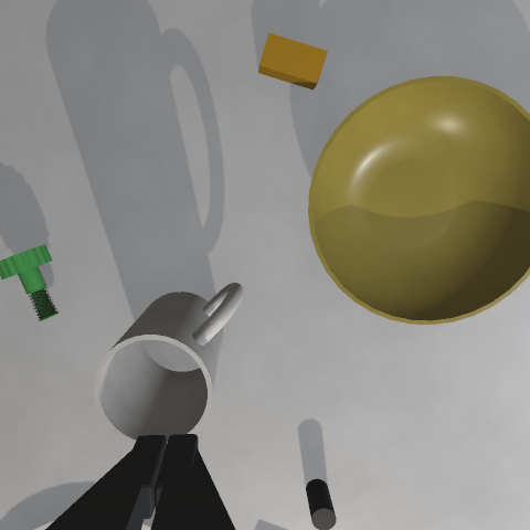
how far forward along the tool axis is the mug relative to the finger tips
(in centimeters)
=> around 22.9 centimeters
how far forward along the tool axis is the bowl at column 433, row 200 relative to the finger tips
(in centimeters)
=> around 21.3 centimeters
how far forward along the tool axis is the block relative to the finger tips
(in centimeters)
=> around 19.3 centimeters
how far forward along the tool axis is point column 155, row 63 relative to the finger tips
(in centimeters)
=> around 21.8 centimeters
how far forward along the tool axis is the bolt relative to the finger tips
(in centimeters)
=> around 21.0 centimeters
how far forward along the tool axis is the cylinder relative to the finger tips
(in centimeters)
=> around 20.7 centimeters
